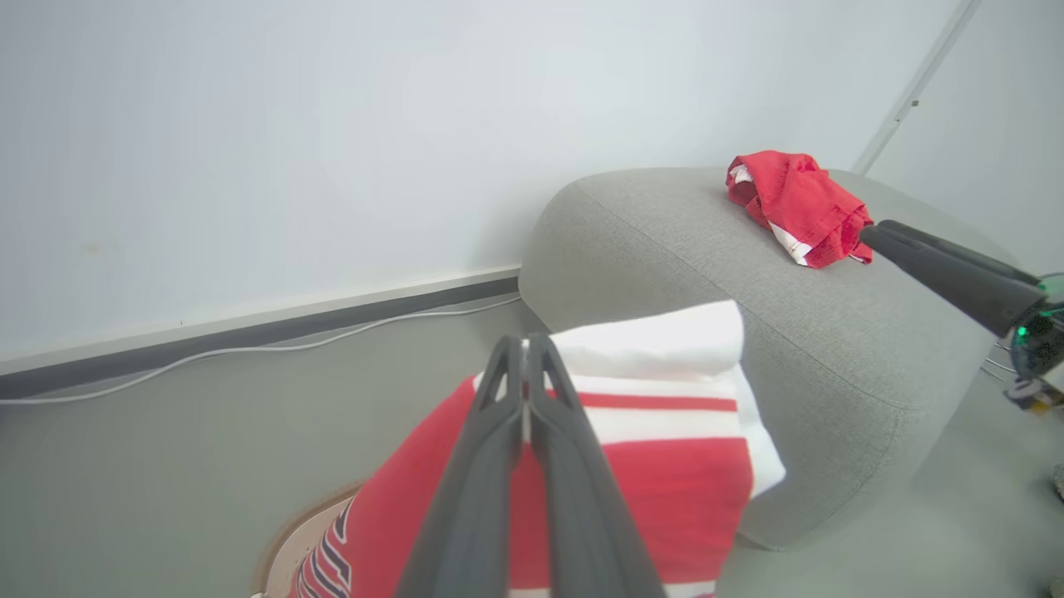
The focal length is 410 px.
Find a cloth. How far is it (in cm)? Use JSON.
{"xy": [800, 204], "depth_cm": 46.0}
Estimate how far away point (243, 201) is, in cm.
53.8
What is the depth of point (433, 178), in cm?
67.6
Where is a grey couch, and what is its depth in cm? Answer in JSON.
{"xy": [862, 354], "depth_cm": 37.7}
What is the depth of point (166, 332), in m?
0.58
